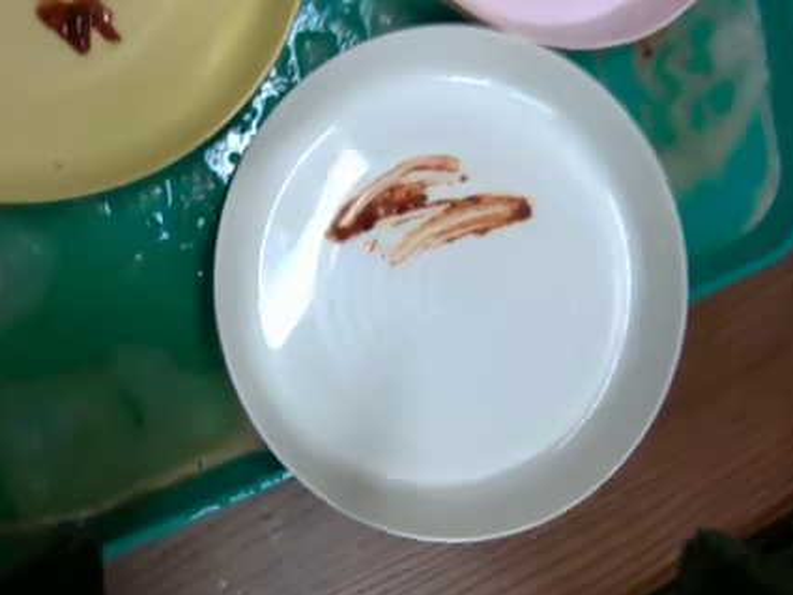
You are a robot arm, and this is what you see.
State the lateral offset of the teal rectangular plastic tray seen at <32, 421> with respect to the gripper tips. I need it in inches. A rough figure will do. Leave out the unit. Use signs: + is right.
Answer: -5
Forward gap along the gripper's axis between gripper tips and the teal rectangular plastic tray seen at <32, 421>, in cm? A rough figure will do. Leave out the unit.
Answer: 10
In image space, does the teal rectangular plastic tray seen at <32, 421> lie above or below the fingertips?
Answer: above
